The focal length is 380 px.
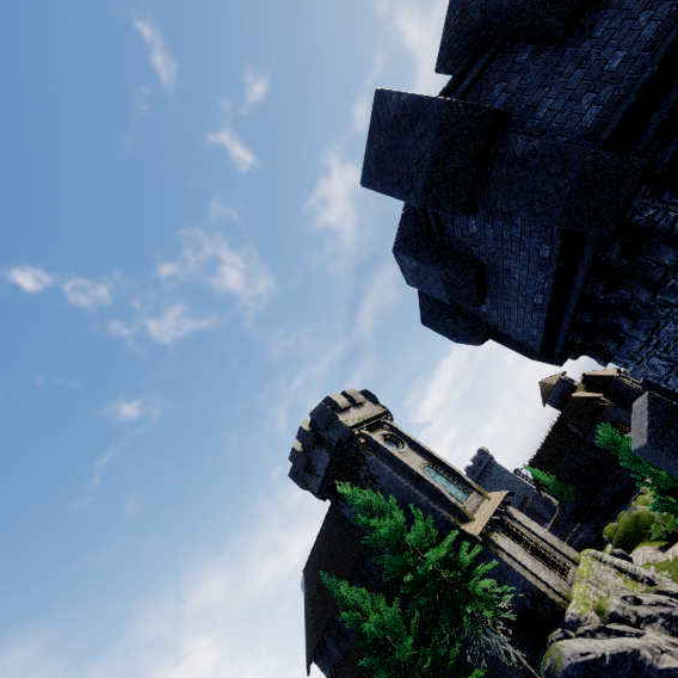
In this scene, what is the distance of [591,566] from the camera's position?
2348 cm

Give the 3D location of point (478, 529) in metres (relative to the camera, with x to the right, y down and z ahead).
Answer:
(8.86, 12.00, 23.59)

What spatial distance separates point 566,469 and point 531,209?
65.1 metres

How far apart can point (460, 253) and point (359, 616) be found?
22042mm

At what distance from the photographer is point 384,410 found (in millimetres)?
33800

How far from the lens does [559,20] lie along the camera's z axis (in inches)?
199

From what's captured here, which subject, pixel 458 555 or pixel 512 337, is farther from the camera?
pixel 458 555

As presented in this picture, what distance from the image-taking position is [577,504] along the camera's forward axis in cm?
5321

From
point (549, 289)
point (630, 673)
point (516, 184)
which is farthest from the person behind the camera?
point (630, 673)

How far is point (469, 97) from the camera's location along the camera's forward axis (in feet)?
18.1

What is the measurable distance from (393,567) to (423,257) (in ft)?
58.6

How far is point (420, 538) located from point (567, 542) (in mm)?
43339

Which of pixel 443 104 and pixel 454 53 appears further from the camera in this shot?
pixel 454 53

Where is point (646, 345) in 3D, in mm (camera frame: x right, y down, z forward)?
(5651, 123, 6738)

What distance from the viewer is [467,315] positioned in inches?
376

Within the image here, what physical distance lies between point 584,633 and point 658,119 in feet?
75.6

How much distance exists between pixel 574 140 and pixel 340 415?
27488 mm

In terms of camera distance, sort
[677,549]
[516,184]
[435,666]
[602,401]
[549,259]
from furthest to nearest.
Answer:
[602,401]
[677,549]
[435,666]
[549,259]
[516,184]

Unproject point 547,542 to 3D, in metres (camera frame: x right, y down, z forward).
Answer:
(14.05, 13.63, 24.86)

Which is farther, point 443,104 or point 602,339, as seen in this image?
point 602,339

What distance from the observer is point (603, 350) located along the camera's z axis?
784 cm

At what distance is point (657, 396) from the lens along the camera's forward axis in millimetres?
8899

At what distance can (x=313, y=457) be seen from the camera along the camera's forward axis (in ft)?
101
